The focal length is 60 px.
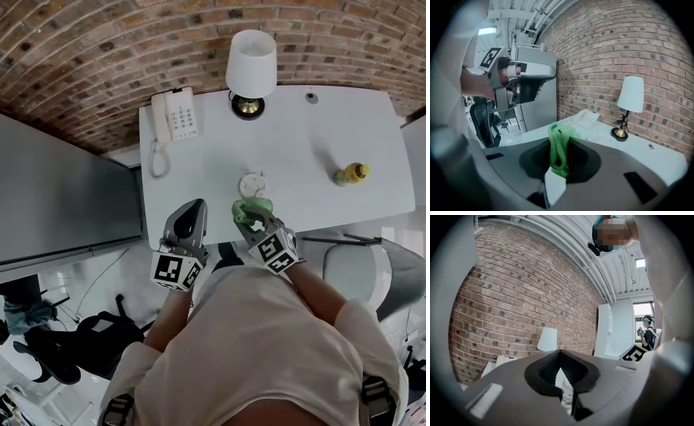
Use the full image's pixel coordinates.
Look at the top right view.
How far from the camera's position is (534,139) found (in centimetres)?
33.9

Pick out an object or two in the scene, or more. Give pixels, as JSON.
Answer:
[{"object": "green cloth", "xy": [560, 149]}]

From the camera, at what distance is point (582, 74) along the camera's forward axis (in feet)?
1.944

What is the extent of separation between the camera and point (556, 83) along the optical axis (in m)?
0.963

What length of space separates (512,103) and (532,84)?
6.8cm

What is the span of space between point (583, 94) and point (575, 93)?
4.73 inches

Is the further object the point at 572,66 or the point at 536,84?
the point at 572,66

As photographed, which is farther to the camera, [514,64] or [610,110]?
[610,110]

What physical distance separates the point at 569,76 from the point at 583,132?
64.1cm

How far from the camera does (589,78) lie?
54.4cm

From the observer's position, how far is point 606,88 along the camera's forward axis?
0.438m

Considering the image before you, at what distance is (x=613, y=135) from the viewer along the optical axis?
31.9 cm

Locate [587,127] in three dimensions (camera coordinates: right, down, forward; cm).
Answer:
(18.4, 16.4, 43.1)

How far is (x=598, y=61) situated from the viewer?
42.6 centimetres

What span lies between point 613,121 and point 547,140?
0.579m

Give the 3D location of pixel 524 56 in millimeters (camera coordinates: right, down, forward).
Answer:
(-413, -533, 501)

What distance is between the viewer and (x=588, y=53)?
1.552 feet

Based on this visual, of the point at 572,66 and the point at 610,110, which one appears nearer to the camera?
the point at 610,110
